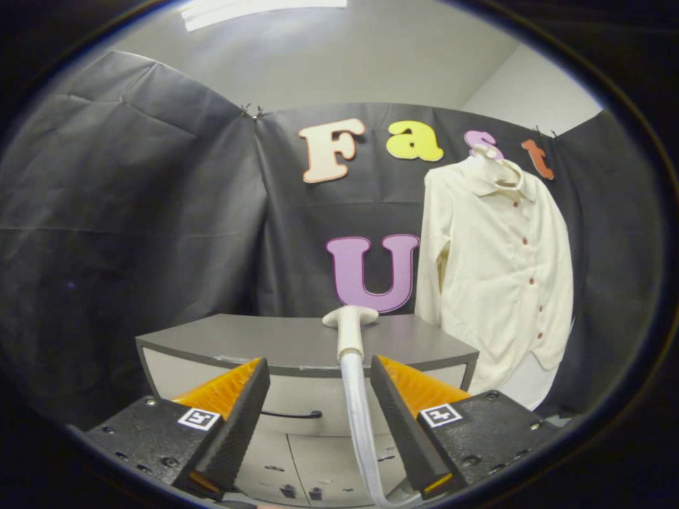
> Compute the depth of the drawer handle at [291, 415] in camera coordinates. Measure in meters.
About 0.22 meters
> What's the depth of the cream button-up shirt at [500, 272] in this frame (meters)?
About 0.38 meters
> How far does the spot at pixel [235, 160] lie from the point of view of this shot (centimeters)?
About 72 centimeters
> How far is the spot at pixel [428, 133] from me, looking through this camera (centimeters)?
About 83 centimeters
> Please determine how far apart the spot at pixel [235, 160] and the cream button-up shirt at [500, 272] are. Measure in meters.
About 0.89 meters
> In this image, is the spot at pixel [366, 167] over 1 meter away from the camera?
No
